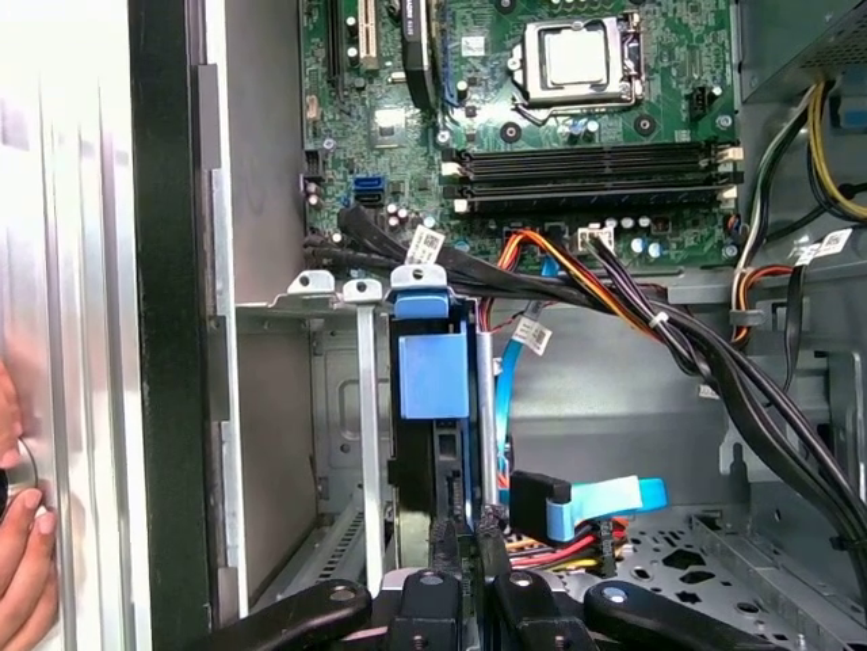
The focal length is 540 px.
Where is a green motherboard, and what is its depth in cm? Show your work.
Pixel: (366, 128)
Edge pixels: (305, 134), (736, 134)
Size in pixels = 736 - 305 = 431 px
True size: about 24.4 cm
Depth = focal length * true size / size in pixels = 540 * 24.4 / 431 = 30.6 cm
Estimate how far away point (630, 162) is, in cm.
29.2
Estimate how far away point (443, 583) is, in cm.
11.3
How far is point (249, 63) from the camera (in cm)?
23.2
